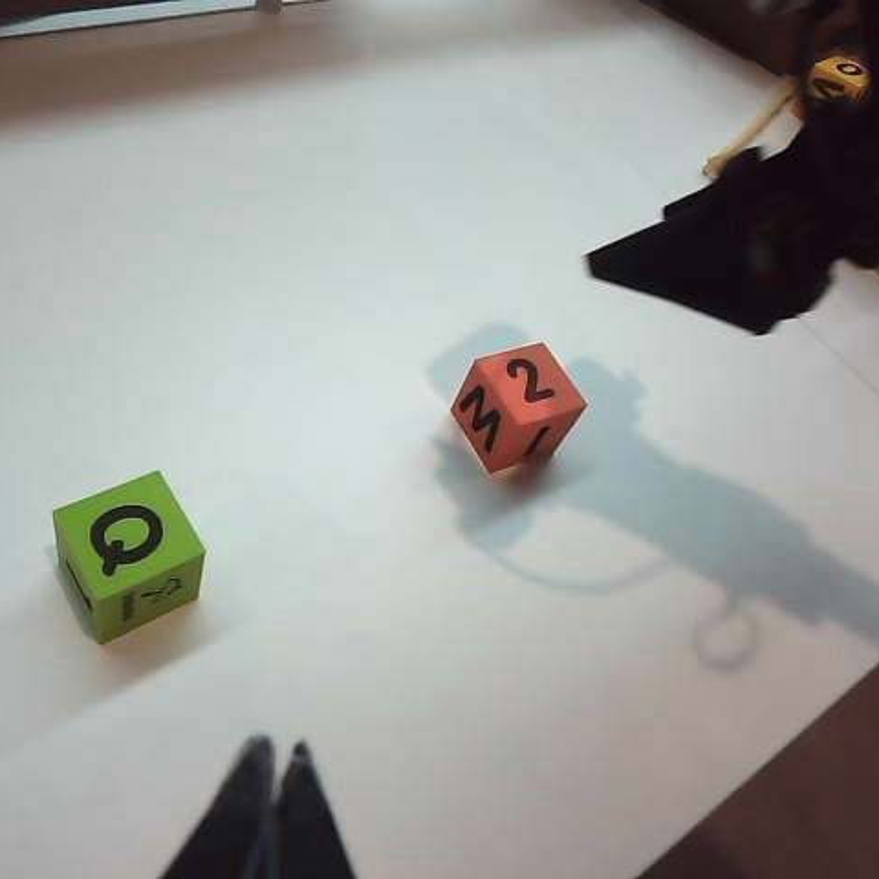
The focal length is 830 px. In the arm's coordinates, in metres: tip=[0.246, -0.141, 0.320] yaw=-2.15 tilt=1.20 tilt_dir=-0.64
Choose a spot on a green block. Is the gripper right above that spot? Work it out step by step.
Green block: pixel (129, 555)
Where the gripper would land: below the picture
Gap right in the picture ≈ -0.059 m
Gap up in the picture ≈ 0.165 m
Picture right, in the arm's axes = (cos(yaw), sin(yaw)) = (cos(-2.15), sin(-2.15)) = (-0.547, -0.837)
Picture up, in the arm's axes = (-sin(yaw), cos(yaw)) = (0.837, -0.547)
Move = gap right × picture right + gap up × picture up = -0.059 × (-0.547, -0.837) + 0.165 × (0.837, -0.547) = (0.170, -0.041) m
New position = tip + move = (0.246, -0.141) + (0.170, -0.041) = (0.416, -0.182) m
Distance to move = √(0.170² + (-0.041)²) = 0.175 m
Lined up (within 0.02 m)? 0.175 ≥ 0.02, so no
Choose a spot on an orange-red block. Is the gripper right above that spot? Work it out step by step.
Orange-red block: pixel (515, 409)
Where the gripper would land: below the picture
Gap right in the picture ≈ 0.134 m
Gap up in the picture ≈ 0.287 m
Picture right, in the arm's axes = (cos(yaw), sin(yaw)) = (cos(-2.15), sin(-2.15)) = (-0.547, -0.837)
Picture up, in the arm's axes = (-sin(yaw), cos(yaw)) = (0.837, -0.547)
Move = gap right × picture right + gap up × picture up = 0.134 × (-0.547, -0.837) + 0.287 × (0.837, -0.547) = (0.167, -0.269) m
New position = tip + move = (0.246, -0.141) + (0.167, -0.269) = (0.413, -0.410) m
Distance to move = √(0.167² + (-0.269)²) = 0.317 m
Lined up (within 0.02 m)? 0.317 ≥ 0.02, so no
